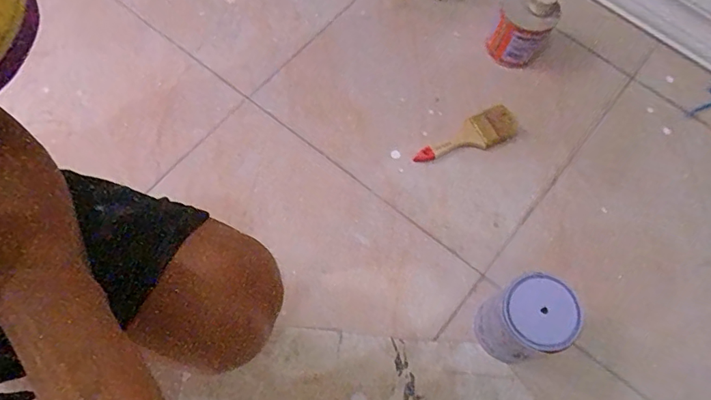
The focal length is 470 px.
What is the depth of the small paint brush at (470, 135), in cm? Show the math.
Edges: (413, 162), (514, 117)
Physical size across the view ~ 18.5 cm
Size in pixels = sqrt((514 - 413)**2 + (162 - 117)**2) = 111 px
Distance = focal length * physical size / size in pixels = 470 * 18.5 / 111 = 78.3 cm
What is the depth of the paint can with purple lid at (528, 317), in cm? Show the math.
Edges: (474, 319), (583, 319)
Physical size across the view ~ 15.1 cm
Size in pixels = 583 - 474 = 109 px
Distance = focal length * physical size / size in pixels = 470 * 15.1 / 109 = 65.1 cm
